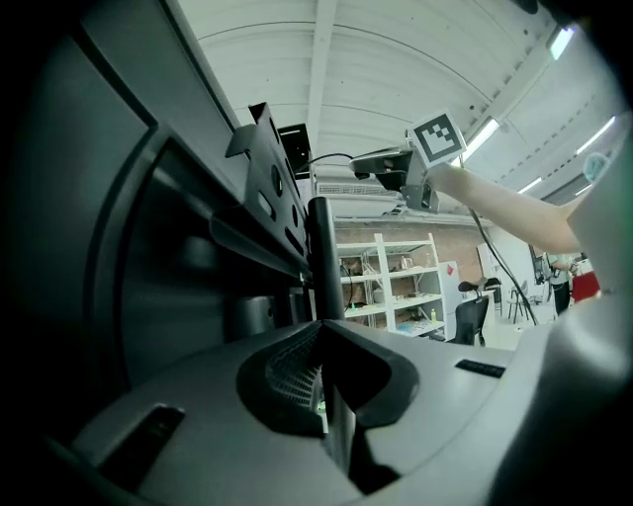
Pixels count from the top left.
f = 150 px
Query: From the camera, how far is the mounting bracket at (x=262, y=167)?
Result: 0.094 metres
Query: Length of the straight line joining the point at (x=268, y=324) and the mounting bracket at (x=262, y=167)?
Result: 0.179 metres
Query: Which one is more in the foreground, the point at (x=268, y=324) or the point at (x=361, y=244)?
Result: the point at (x=268, y=324)
